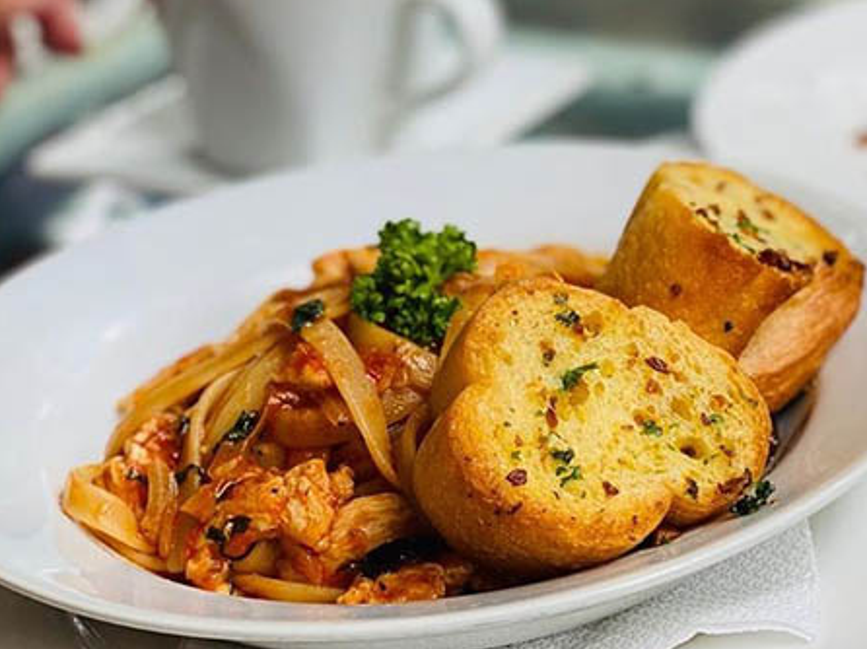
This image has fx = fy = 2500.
### I'm curious how long the white saucer at (175, 164) is. A rough figure will do.
0.18 meters

### Work out how far the white saucer at (175, 164) is from the linguine pasta at (294, 449). A rough figure will do.
0.25 meters

